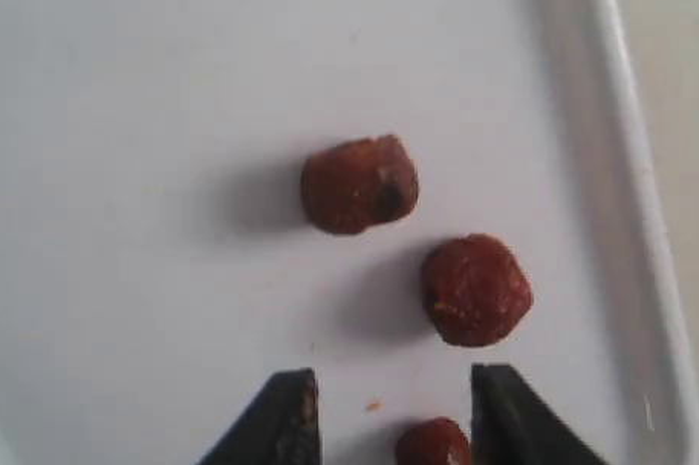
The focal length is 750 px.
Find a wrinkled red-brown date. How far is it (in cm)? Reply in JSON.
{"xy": [474, 283], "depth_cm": 18.0}
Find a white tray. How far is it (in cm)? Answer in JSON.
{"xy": [126, 66], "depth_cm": 16.7}
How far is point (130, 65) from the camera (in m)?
0.17
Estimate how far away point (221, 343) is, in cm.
18.8
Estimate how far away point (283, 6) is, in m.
0.17
